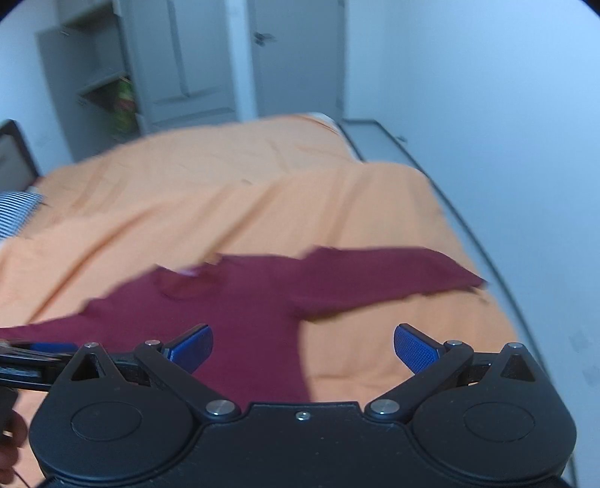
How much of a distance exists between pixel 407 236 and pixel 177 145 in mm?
1288

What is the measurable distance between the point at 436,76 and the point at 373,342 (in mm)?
1927

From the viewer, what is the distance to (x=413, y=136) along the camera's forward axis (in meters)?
2.063

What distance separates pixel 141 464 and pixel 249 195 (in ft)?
2.385

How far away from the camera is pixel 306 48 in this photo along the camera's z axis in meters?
2.087

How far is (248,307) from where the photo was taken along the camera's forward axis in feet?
1.605

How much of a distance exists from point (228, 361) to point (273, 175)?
77.5 centimetres

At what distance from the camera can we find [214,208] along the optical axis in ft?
2.299

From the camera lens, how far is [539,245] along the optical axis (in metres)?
1.009

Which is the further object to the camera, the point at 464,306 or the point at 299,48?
the point at 299,48

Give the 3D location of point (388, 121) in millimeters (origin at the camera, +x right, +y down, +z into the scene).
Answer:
(826, -1389, 2463)

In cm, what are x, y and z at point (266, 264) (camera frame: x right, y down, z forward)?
(-7.9, 0.7, 55.9)

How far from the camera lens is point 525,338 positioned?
43.24 inches

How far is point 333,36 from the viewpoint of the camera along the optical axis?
6.637 ft

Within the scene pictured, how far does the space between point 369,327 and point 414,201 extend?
1.323ft

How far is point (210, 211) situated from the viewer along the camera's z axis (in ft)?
2.275

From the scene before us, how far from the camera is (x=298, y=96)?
245.9cm

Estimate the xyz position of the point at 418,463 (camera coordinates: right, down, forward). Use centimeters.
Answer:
(2.1, 3.8, 3.9)

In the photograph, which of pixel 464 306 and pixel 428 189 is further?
pixel 428 189

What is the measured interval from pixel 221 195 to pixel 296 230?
255mm

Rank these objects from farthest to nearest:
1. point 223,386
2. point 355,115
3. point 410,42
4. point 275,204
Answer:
1. point 355,115
2. point 410,42
3. point 275,204
4. point 223,386

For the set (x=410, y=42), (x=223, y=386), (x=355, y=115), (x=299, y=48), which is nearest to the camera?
(x=223, y=386)

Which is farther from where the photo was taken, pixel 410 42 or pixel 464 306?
pixel 410 42
